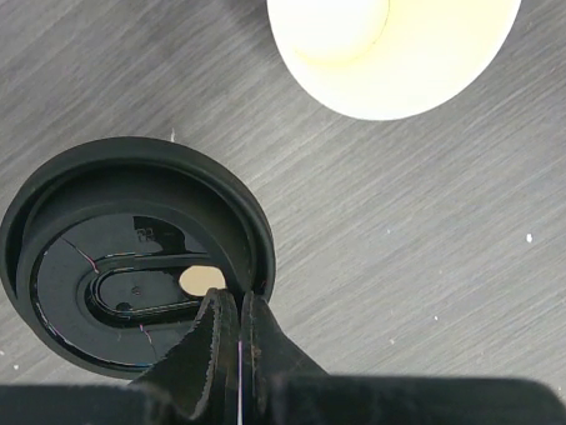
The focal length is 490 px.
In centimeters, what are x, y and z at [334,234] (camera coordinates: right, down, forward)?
(3.2, 1.4, 31.8)

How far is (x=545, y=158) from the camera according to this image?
31.7 centimetres

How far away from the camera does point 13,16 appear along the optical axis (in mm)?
255

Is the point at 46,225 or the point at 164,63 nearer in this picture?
the point at 46,225

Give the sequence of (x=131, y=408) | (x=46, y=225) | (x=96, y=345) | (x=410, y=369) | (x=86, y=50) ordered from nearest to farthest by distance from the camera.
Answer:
1. (x=131, y=408)
2. (x=46, y=225)
3. (x=96, y=345)
4. (x=86, y=50)
5. (x=410, y=369)

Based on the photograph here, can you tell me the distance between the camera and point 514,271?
0.34 metres

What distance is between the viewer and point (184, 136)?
0.29 m

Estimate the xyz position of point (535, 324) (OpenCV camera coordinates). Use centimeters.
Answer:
(18.1, 8.1, 35.9)

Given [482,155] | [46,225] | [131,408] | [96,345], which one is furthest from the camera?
[482,155]

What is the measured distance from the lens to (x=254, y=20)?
27.1 cm

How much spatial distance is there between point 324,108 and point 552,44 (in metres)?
0.14

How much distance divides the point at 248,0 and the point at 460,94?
13.4 centimetres

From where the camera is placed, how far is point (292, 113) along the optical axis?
290 mm

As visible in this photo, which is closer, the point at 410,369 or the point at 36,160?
the point at 36,160

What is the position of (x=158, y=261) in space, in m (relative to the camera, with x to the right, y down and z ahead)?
(-0.038, 0.015, 0.145)

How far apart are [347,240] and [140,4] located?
7.26 inches

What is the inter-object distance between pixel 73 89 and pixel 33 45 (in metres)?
0.03

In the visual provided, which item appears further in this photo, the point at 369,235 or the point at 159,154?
the point at 369,235

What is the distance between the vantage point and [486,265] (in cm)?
33.8

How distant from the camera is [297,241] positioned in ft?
1.04

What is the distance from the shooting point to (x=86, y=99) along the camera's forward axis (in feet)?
0.90

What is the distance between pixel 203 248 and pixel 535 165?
0.835 feet

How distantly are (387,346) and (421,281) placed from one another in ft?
0.18
